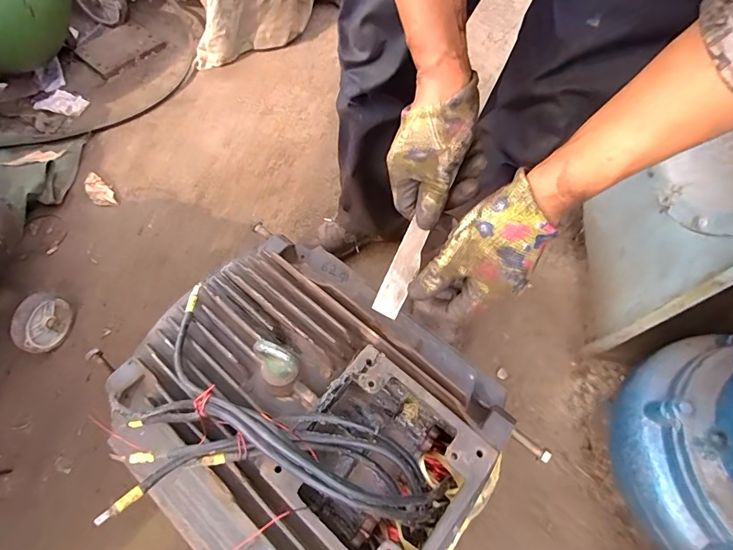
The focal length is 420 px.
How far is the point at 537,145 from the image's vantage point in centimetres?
52.9

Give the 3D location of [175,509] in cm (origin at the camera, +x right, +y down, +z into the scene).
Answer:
(-20.4, 24.8, 43.8)

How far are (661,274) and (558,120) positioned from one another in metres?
0.35

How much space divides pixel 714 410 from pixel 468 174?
19.60 inches

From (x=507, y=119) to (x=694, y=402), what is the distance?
46.5cm

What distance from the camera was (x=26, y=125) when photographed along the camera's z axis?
3.532ft

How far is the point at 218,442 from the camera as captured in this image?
1.217 ft

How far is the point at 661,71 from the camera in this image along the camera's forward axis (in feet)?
1.00

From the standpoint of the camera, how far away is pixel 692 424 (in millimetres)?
597

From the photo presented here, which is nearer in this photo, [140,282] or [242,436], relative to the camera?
[242,436]

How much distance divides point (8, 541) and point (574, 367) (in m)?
1.05

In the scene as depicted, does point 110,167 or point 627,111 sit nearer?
point 627,111

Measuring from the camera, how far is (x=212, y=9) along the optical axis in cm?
108.6

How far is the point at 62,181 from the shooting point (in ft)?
3.21

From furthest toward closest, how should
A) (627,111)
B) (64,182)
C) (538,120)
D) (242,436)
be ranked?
(64,182) > (538,120) > (242,436) > (627,111)

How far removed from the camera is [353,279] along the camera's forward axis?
0.59 metres

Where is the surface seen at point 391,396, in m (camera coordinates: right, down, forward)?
(0.026, 0.130, 0.455)

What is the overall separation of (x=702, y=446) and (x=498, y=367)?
338 millimetres

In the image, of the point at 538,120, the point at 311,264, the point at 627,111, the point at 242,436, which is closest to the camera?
the point at 627,111

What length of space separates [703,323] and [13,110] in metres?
1.75

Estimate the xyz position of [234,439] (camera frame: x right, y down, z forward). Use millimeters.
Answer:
(-120, 147, 372)

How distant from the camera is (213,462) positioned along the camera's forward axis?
369 millimetres

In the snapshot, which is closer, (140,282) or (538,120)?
(538,120)
